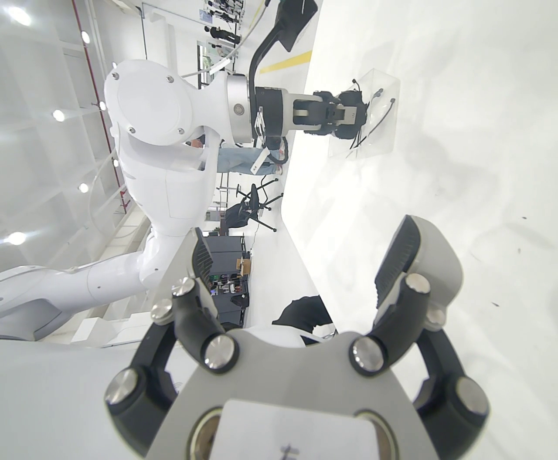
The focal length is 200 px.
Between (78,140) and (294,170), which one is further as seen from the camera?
(78,140)

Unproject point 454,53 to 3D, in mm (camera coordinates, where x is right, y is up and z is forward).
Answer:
(153, 155, 187)

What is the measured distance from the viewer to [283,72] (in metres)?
2.83

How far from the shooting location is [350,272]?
315mm

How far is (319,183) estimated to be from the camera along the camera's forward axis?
422 mm

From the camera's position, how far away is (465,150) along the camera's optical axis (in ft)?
0.58

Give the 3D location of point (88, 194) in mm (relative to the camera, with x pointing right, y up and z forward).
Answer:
(-5112, 498, 4801)

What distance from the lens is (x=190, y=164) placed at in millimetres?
244

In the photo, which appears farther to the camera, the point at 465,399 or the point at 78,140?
the point at 78,140

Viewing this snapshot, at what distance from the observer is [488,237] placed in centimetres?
15.8

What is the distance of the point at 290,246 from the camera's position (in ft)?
7.96

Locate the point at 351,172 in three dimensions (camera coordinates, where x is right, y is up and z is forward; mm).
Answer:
(92, 71, 324)

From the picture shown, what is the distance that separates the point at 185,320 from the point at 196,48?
7383mm

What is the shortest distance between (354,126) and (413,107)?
69mm

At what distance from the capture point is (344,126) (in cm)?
26.8

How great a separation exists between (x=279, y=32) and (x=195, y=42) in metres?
7.20

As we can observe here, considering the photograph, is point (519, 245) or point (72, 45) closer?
point (519, 245)

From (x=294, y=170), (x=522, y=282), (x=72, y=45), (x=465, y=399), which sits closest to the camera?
(x=465, y=399)

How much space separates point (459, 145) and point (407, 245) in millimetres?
159

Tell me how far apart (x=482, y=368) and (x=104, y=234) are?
7.36 m

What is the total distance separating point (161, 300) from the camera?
0.251ft

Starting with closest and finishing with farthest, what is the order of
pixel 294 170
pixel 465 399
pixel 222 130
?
pixel 465 399, pixel 222 130, pixel 294 170

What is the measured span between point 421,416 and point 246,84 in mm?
284
